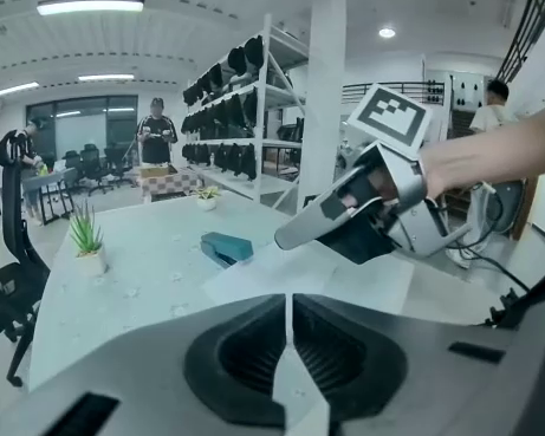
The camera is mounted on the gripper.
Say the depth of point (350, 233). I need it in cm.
17.6 centimetres
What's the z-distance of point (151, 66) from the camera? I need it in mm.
3019 millimetres
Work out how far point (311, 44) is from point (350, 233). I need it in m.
1.863 metres
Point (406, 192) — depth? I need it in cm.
12.1 centimetres
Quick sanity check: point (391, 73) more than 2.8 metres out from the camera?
Yes
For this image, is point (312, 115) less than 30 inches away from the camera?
No
